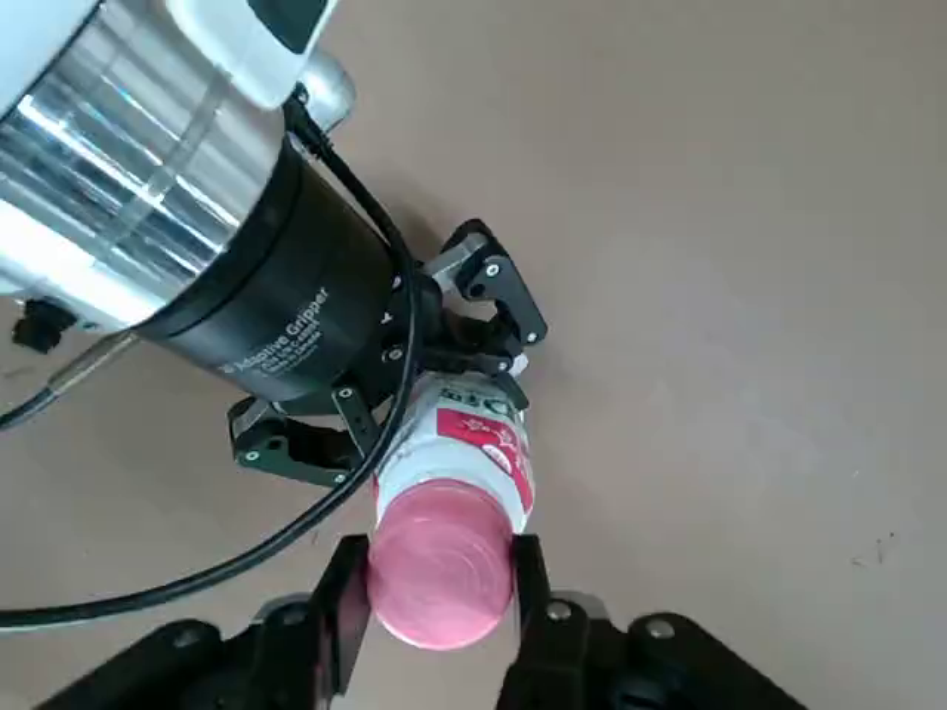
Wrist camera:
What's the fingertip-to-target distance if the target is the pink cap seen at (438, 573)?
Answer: 0.5 inches
